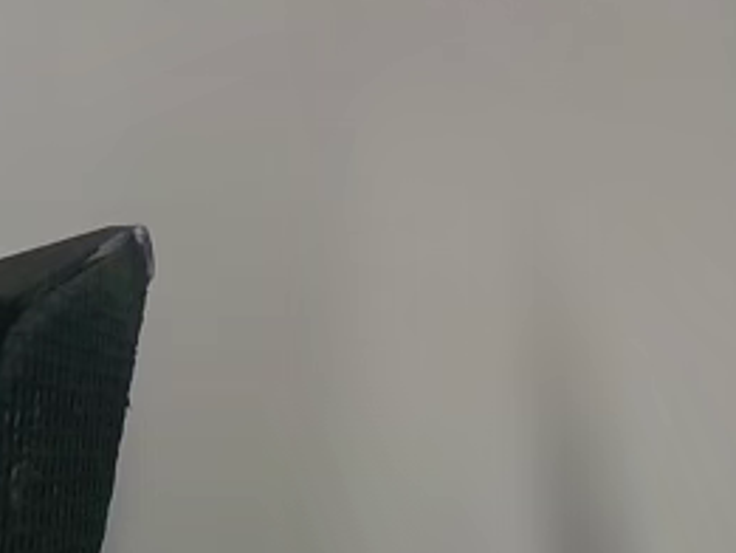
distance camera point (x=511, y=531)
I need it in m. 0.193
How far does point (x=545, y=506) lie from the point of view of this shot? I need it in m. 0.196
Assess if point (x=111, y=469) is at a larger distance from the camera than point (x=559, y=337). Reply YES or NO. NO
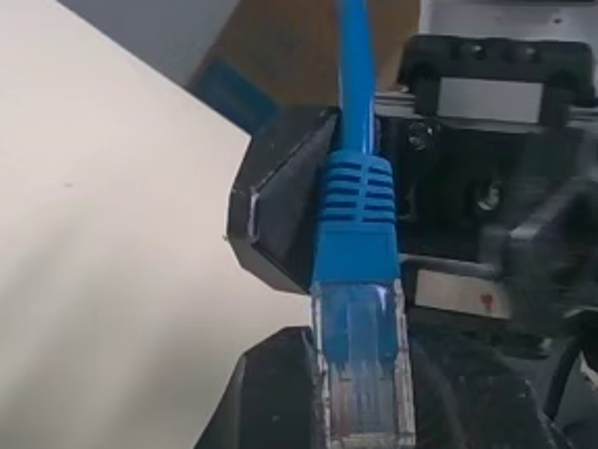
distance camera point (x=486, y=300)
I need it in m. 0.151
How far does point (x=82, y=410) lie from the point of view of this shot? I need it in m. 0.274
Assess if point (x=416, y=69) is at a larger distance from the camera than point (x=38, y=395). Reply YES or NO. NO
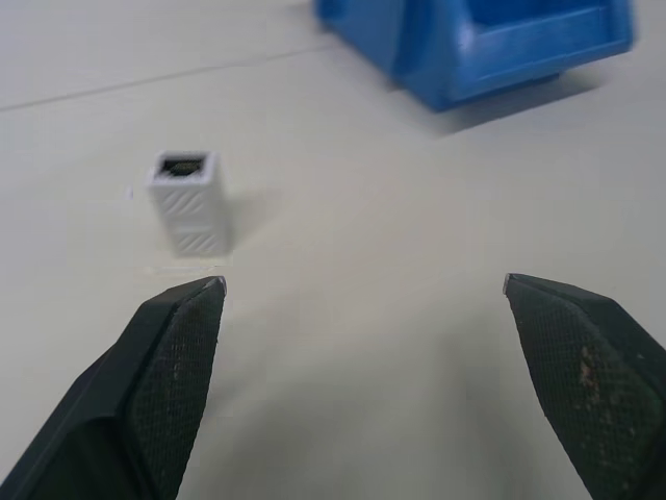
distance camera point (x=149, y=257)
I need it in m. 0.148
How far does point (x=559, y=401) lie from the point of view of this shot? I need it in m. 0.076
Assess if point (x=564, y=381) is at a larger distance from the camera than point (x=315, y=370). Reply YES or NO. NO
